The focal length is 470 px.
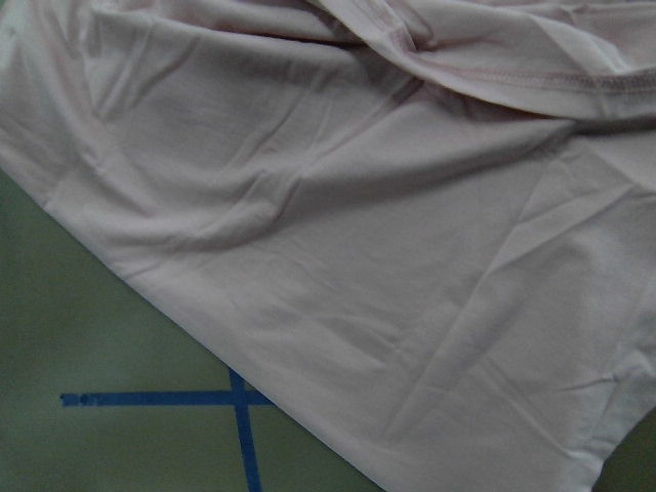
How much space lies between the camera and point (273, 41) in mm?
276

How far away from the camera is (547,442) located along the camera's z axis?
0.252 meters

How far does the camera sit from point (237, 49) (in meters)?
0.283

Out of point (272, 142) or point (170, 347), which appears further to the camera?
point (170, 347)

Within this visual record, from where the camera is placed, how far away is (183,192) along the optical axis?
1.004ft

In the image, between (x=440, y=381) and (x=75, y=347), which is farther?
(x=75, y=347)

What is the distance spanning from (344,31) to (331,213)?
0.335ft

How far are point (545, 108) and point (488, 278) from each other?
9.2cm

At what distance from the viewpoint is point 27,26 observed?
1.098 ft

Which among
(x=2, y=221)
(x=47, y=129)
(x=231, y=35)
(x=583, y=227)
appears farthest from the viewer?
(x=2, y=221)

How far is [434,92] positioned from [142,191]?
19.6cm

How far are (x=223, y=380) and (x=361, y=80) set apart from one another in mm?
208

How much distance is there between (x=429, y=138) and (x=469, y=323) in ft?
0.339

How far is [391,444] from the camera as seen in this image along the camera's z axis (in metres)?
0.280

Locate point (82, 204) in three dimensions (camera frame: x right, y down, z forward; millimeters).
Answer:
(-174, -28, 334)

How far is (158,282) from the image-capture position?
321mm

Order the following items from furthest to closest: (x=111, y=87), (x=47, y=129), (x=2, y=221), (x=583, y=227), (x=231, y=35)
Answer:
(x=2, y=221), (x=47, y=129), (x=111, y=87), (x=231, y=35), (x=583, y=227)

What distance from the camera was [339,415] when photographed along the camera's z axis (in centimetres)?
28.9

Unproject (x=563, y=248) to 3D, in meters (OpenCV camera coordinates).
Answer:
(0.120, 0.002, 0.242)

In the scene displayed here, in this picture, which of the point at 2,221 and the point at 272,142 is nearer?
the point at 272,142

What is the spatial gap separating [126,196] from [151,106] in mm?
63

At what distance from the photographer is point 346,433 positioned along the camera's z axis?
11.36 inches

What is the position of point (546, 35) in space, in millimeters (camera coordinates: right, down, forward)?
(108, -104, 235)
